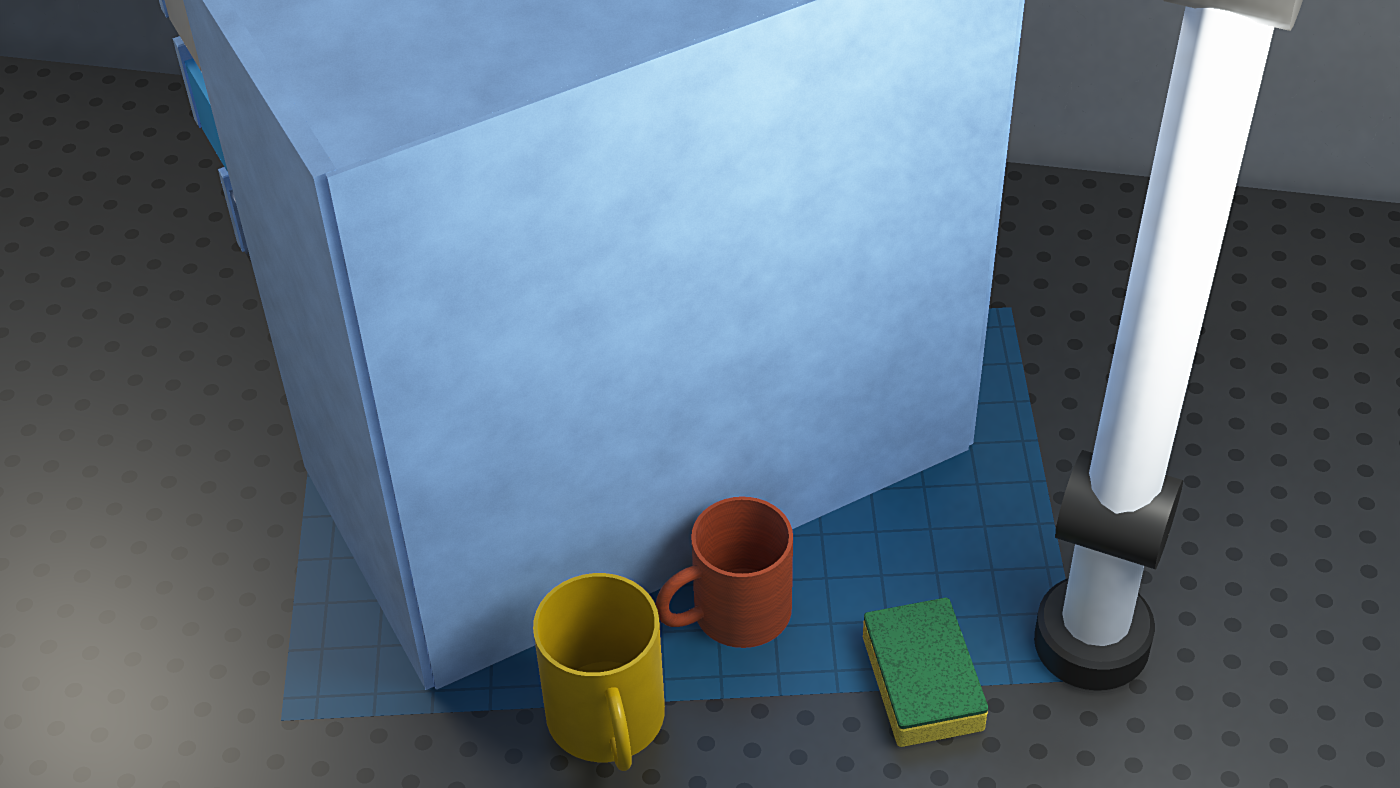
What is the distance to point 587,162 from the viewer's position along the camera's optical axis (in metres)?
1.243

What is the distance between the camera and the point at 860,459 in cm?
160.5

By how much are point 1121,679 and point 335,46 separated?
0.724 m

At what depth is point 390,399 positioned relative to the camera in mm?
1297

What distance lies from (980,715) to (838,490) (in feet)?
0.748

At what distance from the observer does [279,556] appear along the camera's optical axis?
1.618 meters

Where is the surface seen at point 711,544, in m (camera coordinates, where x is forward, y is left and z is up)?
(1.557, -0.009, -0.113)

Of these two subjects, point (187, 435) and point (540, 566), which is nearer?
point (540, 566)

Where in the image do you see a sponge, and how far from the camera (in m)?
(924, 672), 1.496 m

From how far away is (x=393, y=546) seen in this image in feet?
4.611

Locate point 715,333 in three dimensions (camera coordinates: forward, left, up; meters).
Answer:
(1.413, -0.011, 0.041)

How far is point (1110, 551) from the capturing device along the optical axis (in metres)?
1.410

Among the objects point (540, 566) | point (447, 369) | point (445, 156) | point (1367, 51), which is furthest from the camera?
point (1367, 51)

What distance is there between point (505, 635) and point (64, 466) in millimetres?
423

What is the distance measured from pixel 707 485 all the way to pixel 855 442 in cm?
13.1

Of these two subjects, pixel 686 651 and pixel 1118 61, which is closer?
pixel 686 651

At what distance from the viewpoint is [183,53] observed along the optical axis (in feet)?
5.182

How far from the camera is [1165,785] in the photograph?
1464 mm
